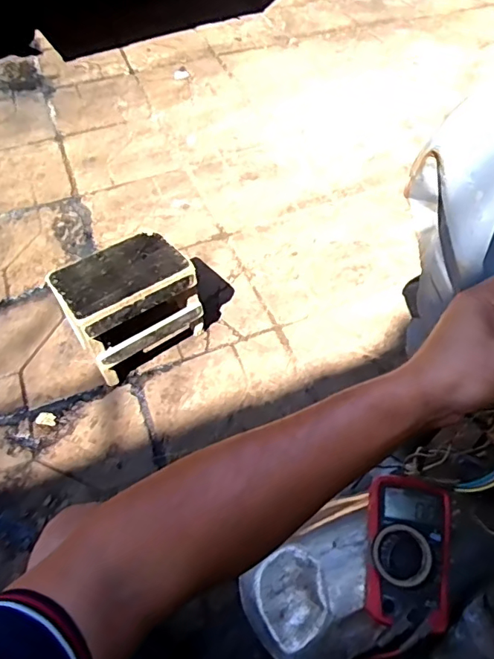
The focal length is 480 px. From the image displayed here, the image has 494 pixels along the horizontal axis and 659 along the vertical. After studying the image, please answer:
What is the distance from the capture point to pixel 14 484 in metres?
1.084

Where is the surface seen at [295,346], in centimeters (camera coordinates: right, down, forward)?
(13.3, 4.8, 131.0)

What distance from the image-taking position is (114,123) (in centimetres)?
199.8

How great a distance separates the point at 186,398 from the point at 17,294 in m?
0.639

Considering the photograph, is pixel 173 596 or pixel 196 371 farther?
pixel 196 371

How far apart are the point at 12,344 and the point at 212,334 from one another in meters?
0.548

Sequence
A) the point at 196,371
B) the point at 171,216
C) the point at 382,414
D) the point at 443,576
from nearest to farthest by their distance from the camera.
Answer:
the point at 382,414 < the point at 443,576 < the point at 196,371 < the point at 171,216

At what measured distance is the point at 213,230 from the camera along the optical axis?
1593mm

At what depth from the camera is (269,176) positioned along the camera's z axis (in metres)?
1.750

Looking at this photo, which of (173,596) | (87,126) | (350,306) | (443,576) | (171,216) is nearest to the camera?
(173,596)

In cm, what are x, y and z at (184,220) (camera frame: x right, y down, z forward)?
(-21.1, -37.1, 163.0)

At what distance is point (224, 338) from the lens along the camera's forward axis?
1.331 meters

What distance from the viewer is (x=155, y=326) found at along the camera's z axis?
1.195 metres

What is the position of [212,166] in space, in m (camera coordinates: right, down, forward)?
(-0.131, -0.621, 1.821)

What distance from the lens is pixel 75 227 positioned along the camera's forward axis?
162.2 centimetres

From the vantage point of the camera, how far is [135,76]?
7.349 ft

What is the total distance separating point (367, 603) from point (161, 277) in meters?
0.826

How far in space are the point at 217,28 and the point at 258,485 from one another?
2734 mm

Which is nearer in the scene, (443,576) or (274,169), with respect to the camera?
(443,576)

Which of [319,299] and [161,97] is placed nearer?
[319,299]

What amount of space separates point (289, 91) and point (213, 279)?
45.03 inches

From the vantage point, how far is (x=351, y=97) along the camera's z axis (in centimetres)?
204.2

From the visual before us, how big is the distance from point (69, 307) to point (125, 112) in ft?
4.214
